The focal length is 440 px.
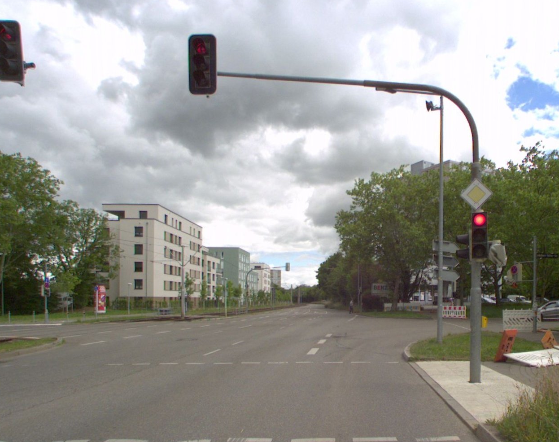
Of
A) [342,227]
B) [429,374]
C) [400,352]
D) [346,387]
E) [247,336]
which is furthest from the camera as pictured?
[342,227]

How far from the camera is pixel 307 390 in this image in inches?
285

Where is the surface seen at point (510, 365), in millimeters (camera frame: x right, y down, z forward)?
(5324, 3228, 9029)

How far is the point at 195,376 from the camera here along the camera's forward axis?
30.2 feet

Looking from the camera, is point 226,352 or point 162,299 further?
point 162,299

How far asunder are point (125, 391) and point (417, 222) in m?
40.2

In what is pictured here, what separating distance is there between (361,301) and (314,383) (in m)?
43.4

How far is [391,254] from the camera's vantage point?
44064mm

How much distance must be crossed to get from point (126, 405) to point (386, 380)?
454 cm

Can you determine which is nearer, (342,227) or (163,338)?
(163,338)

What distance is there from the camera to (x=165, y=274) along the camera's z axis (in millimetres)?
79908

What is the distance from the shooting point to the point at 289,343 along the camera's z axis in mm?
14995

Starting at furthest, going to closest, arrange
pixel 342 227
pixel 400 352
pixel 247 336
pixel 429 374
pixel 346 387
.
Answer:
pixel 342 227
pixel 247 336
pixel 400 352
pixel 429 374
pixel 346 387

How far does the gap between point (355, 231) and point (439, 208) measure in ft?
93.1

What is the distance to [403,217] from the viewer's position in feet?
131

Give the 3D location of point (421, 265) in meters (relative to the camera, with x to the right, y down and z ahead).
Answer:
(14.11, 4.23, 41.70)

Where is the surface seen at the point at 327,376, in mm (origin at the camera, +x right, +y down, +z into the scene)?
(976, 3127, 8507)

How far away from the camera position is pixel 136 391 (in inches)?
305

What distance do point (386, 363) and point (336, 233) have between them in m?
35.7

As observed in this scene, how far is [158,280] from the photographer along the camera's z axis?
252 ft

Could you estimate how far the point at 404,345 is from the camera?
540 inches

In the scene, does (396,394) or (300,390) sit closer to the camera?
(396,394)

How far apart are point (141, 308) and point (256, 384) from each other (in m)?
65.7
